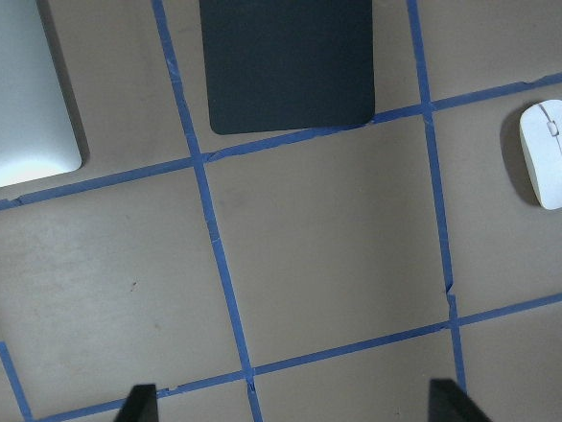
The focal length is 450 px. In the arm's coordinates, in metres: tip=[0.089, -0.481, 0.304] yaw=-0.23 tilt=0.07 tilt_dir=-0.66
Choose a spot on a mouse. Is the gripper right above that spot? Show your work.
Mouse: pixel (541, 120)
Going straight down, the gripper lands at: (250, 244)
Gap right in the picture ≈ 0.293 m
Gap up in the picture ≈ 0.121 m
Picture right, in the arm's axes = (cos(yaw), sin(yaw)) = (cos(-0.23), sin(-0.23)) = (0.974, -0.228)
Picture up, in the arm's axes = (-sin(yaw), cos(yaw)) = (0.228, 0.974)
Move = gap right × picture right + gap up × picture up = 0.293 × (0.974, -0.228) + 0.121 × (0.228, 0.974) = (0.313, 0.051) m
Target = tip + move = (0.089, -0.481) + (0.313, 0.051) = (0.402, -0.430) m
Length of the move = √(0.313² + 0.051²) = 0.317 m
Lined up (within 0.02 m)? 0.317 ≥ 0.02, so no
